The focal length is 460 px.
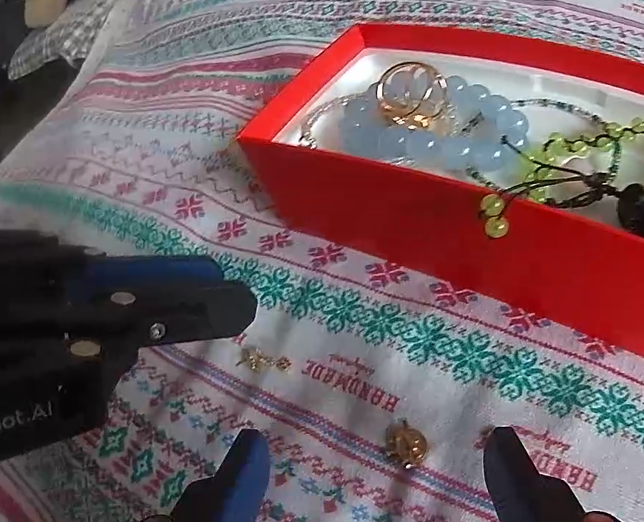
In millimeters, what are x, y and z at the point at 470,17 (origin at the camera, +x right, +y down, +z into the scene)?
(87, -157, 248)

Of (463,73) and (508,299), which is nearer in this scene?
(508,299)

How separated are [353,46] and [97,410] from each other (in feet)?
0.64

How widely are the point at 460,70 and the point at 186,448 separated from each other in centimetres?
19.7

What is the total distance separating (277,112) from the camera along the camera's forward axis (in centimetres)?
18.7

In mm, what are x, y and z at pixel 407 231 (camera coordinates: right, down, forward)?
(30, -11, 160)

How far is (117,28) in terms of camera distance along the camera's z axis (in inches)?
25.07

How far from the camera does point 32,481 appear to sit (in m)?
0.16

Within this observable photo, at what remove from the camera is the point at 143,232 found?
9.10 inches

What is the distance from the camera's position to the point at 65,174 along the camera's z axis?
292 mm

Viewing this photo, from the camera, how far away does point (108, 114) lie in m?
0.34

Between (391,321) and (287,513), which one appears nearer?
(287,513)

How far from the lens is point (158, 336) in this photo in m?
0.12

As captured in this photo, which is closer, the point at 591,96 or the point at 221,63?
the point at 591,96

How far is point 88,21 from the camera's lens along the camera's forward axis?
78.5cm

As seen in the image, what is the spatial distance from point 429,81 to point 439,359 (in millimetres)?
104

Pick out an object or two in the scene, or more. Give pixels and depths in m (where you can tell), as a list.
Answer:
- blue bead bracelet (435,134)
- small gold earring (265,362): 0.177 m
- green bead bracelet (611,148)
- red box (449,238): 0.148 m
- gold ring (405,443)

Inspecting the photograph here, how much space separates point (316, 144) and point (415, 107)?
0.04 m
